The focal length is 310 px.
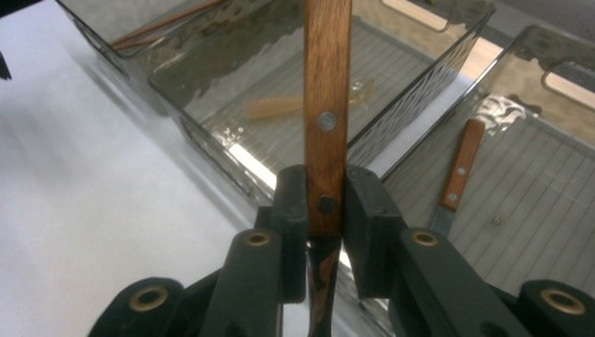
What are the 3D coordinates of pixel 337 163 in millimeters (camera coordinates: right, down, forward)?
(11, -1, 83)

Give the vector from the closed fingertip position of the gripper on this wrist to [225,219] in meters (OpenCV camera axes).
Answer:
(-0.069, 0.036, 0.142)

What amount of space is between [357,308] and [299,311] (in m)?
0.041

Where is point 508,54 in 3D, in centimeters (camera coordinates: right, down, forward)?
(18.5, -10.0, 26.5)

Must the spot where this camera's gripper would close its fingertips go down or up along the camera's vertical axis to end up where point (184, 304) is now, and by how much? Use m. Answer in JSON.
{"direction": "down", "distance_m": 0.019}

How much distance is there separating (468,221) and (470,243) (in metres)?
0.018

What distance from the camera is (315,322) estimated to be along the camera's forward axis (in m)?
0.089

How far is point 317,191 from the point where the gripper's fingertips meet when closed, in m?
0.028

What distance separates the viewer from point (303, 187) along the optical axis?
8.2 centimetres

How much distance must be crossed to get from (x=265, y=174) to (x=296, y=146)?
4.0 centimetres

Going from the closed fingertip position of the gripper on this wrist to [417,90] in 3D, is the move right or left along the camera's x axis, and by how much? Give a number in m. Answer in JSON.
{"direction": "right", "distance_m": 0.086}

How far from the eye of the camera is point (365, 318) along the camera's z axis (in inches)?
8.25

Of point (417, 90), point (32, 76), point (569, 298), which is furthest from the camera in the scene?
point (32, 76)

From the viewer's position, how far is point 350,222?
8.2cm

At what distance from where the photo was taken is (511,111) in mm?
298

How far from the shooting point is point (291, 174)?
8.9 centimetres

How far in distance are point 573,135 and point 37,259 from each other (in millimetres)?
477

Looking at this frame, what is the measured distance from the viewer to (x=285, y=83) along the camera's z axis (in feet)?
1.070

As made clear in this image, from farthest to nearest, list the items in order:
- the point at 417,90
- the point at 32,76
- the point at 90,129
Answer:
the point at 32,76 > the point at 90,129 > the point at 417,90

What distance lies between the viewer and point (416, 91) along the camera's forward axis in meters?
0.238

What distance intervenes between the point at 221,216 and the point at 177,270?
0.052m

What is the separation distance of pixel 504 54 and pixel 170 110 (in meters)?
0.269

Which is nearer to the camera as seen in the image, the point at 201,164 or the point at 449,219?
the point at 449,219

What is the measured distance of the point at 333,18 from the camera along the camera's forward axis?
0.263ft

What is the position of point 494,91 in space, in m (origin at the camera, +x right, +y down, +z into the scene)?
(0.201, -0.078, 0.308)

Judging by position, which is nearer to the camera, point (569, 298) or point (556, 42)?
point (569, 298)

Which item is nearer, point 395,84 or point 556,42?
point 556,42
